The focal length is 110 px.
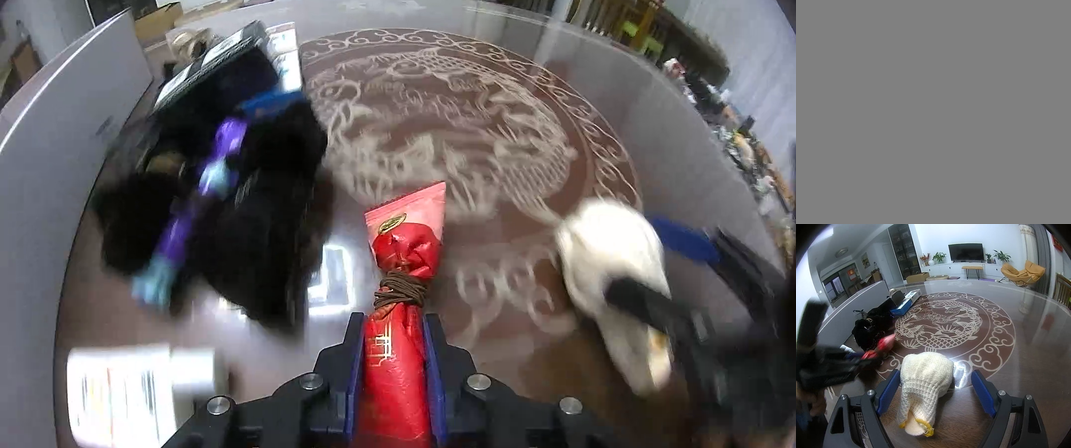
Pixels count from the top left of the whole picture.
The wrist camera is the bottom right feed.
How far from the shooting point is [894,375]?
0.10m

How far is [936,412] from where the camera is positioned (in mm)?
107

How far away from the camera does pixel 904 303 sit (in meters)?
0.28

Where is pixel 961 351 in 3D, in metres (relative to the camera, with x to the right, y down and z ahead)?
(0.042, 0.015, 0.163)

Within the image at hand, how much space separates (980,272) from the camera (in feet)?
6.42

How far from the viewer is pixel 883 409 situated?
62 millimetres

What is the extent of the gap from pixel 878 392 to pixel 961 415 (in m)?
0.09

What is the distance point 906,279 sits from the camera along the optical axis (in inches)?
103.87

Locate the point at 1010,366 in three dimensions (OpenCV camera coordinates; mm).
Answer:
(109, 36, 123)

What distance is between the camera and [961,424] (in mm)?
91

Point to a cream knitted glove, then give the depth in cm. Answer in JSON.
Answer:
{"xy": [926, 388], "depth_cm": 9.9}

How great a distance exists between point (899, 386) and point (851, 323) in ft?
1.01

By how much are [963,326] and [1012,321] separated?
0.12m

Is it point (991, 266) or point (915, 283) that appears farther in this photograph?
point (991, 266)

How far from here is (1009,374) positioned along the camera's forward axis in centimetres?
11.6

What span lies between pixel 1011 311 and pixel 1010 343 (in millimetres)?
116

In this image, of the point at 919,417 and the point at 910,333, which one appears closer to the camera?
the point at 919,417

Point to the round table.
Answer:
[1028, 344]
